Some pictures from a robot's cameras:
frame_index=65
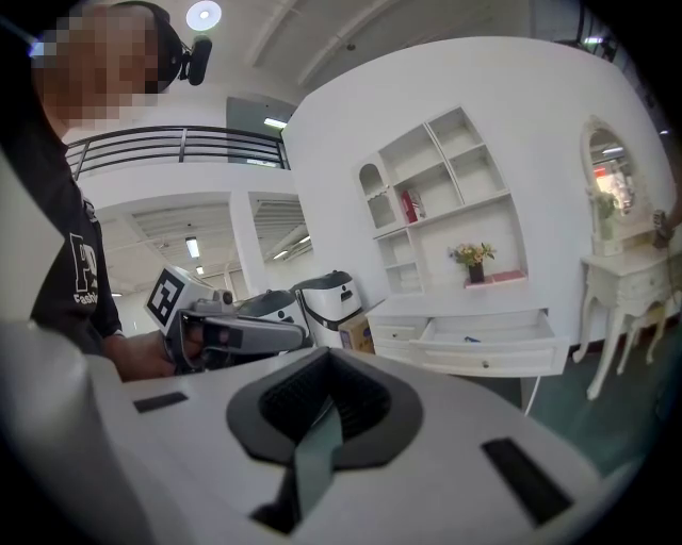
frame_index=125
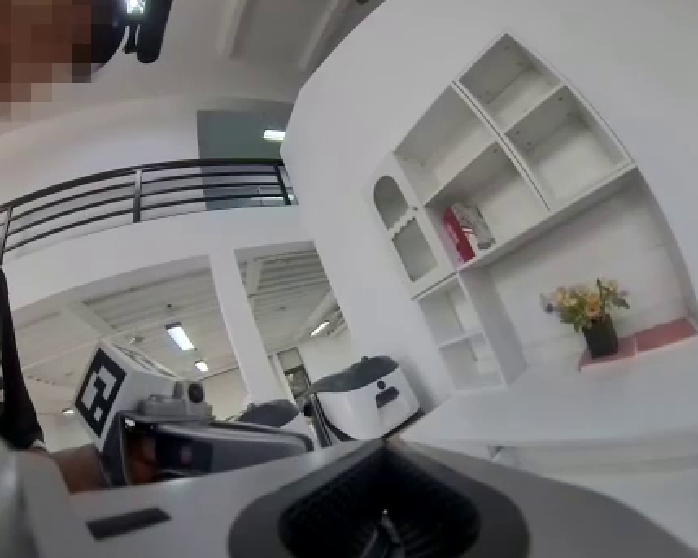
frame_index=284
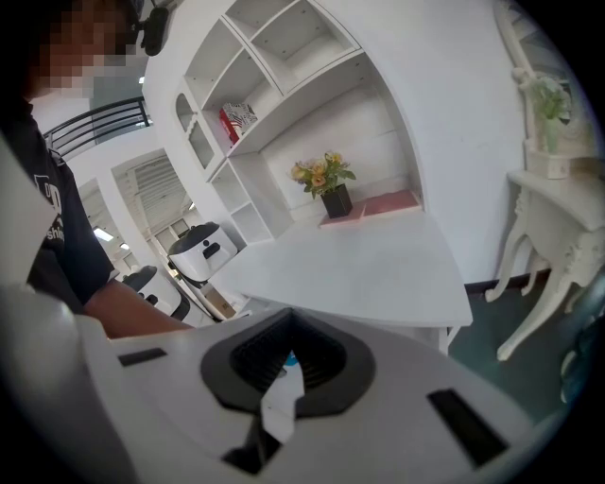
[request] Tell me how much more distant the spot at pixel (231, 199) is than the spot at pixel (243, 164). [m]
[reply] My estimate is 0.21 m.
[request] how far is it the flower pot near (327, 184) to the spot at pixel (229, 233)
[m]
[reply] ~1.39 m
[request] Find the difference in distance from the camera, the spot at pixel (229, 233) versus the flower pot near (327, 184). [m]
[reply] Estimated 1.07 m.
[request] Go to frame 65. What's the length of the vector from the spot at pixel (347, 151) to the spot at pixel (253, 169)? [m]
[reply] Around 1.27 m, point to point.
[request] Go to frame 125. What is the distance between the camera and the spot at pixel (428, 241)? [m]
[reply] That's 1.00 m.
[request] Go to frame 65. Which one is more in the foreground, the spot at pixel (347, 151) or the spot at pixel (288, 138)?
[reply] The spot at pixel (347, 151) is closer.
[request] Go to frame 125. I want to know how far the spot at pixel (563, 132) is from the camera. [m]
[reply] Around 0.68 m.
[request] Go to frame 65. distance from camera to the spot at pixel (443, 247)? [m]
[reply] Its depth is about 1.13 m.
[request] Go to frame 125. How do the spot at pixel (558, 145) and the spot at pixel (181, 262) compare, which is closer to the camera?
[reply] That's the spot at pixel (558, 145).
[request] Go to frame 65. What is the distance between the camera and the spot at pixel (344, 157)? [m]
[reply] 1.54 m.
